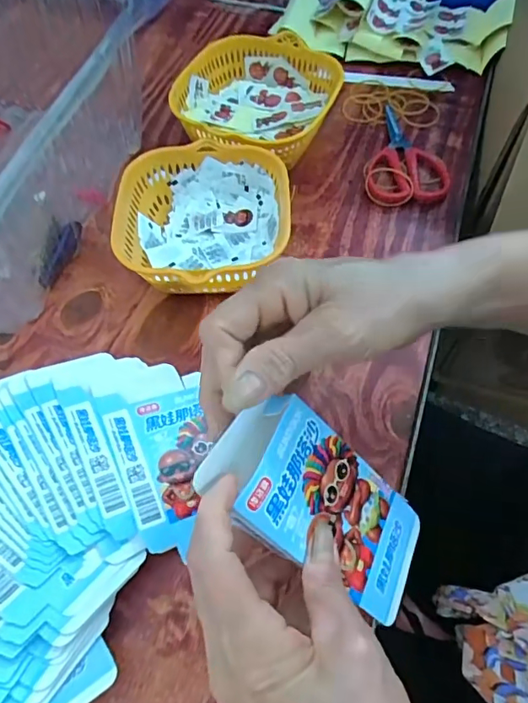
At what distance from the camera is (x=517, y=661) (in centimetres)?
29.5

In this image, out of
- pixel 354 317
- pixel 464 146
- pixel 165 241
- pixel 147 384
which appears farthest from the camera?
pixel 464 146

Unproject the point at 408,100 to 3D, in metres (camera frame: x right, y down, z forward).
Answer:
(0.158, -0.274, 0.549)

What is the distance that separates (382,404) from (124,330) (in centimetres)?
21.7

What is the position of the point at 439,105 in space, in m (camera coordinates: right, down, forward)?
(0.192, -0.269, 0.549)

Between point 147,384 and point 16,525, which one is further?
point 147,384

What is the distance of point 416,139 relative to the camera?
51.7 cm

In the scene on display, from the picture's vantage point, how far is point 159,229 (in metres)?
0.450

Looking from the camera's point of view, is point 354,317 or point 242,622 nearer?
point 242,622

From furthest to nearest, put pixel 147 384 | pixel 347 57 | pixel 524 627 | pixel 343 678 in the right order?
1. pixel 347 57
2. pixel 147 384
3. pixel 524 627
4. pixel 343 678

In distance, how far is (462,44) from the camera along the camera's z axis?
0.570m

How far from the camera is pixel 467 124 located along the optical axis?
53.2cm

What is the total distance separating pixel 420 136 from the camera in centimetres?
52.0

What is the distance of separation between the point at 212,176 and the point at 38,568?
1.089 feet

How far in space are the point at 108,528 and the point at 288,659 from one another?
0.540 feet

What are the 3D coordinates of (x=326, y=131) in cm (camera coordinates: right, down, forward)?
(6.7, -23.3, 53.3)

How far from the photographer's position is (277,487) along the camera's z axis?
0.775 feet

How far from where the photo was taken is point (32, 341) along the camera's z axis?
0.411m

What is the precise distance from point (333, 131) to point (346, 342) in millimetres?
385

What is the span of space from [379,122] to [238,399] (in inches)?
17.13

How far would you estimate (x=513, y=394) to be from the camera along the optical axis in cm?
73.6

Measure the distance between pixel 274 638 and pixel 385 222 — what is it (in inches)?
14.78

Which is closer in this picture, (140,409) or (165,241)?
(140,409)
